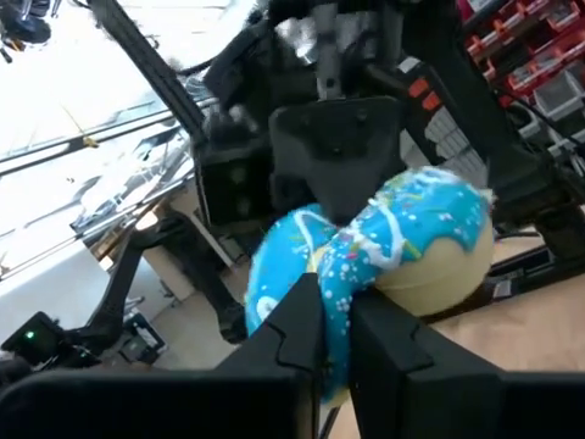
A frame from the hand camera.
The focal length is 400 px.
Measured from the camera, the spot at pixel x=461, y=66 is 0.43m away.
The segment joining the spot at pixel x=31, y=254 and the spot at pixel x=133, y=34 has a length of 4.31m.
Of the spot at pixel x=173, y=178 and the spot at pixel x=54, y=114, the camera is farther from the spot at pixel x=173, y=178.
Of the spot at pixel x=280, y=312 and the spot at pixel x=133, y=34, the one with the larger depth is the spot at pixel x=133, y=34.
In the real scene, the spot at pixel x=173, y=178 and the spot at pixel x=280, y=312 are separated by 4.88m, point to point.
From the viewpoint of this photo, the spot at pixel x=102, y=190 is 4.42m away.
